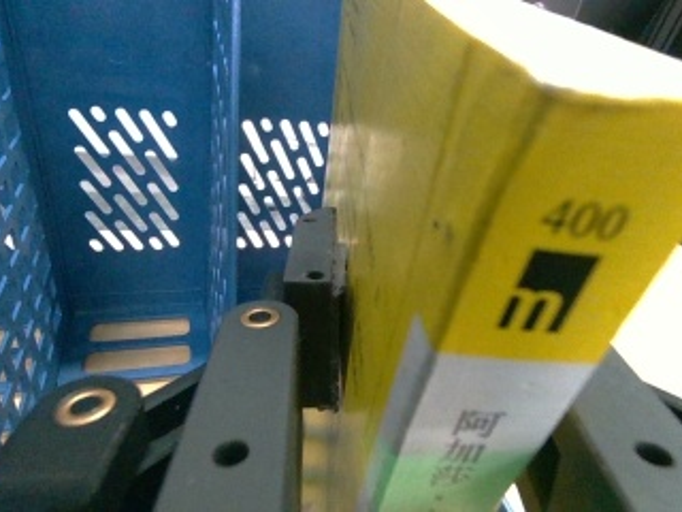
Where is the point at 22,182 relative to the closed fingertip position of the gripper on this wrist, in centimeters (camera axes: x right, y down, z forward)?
(-15.2, -4.0, 9.1)

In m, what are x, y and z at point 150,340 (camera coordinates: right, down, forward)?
(-0.117, 0.052, 0.286)

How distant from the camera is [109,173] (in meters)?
0.24

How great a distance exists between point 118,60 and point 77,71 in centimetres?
1.8

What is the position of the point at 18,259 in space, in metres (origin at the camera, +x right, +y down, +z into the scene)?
(-0.135, 0.001, 0.196)

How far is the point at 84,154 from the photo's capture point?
0.766 ft

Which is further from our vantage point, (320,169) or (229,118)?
(320,169)

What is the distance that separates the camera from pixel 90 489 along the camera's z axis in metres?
0.05

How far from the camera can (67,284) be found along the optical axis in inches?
10.70

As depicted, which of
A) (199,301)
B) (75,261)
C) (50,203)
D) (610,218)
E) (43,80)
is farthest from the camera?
(199,301)

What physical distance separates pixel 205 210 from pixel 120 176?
4.8 centimetres

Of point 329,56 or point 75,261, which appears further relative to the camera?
point 75,261

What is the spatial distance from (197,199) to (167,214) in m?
0.02

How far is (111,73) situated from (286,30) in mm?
84

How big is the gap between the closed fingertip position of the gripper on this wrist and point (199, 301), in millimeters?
225

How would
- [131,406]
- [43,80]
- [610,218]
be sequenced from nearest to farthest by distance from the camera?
[610,218]
[131,406]
[43,80]

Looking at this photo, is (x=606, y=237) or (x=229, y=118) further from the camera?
(x=229, y=118)

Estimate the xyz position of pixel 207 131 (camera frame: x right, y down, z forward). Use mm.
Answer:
(-69, -65, 243)

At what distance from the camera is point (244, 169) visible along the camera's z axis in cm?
26.5

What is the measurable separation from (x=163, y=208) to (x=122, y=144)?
1.64 inches

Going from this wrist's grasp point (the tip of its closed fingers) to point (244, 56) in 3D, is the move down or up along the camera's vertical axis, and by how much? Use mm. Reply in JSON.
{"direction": "up", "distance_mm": 106}

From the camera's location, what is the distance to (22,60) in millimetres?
202

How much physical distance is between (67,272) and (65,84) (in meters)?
0.11

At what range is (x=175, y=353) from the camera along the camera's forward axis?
0.28 m

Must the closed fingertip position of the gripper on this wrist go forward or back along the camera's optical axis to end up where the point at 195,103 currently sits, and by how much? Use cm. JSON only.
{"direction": "forward", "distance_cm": 12.0}

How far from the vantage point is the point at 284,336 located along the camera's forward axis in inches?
2.79

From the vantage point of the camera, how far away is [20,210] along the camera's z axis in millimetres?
199
